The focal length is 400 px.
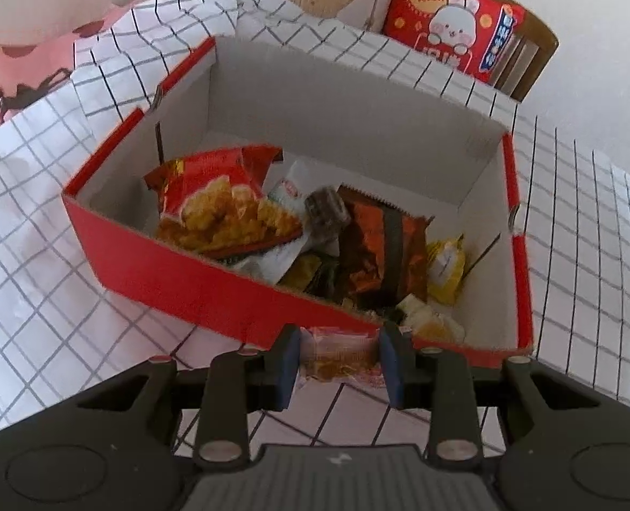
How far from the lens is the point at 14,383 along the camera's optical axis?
0.225m

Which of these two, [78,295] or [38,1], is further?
[38,1]

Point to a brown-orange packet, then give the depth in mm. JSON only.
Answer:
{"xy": [381, 250], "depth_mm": 287}

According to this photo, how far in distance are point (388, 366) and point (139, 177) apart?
233mm

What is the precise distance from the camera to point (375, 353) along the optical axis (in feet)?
0.446

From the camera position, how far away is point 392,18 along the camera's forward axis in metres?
0.915

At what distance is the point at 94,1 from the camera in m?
0.483

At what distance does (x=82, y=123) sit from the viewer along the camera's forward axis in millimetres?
351

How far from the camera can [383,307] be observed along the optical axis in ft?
0.912

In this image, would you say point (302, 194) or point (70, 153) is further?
point (70, 153)

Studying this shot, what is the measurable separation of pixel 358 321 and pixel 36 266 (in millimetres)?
261

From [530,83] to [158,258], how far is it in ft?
3.682

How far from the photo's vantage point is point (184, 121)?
31.7 centimetres

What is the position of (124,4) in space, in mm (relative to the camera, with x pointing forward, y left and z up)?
(542, 340, 428)

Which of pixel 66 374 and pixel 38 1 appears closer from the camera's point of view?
pixel 66 374

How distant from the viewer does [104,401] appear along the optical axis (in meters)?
0.078

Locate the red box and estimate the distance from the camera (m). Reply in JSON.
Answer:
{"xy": [192, 276], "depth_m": 0.209}

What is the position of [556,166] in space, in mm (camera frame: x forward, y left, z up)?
(476, -331, 120)

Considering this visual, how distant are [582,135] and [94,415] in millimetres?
1405

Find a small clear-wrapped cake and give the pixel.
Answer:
(338, 354)
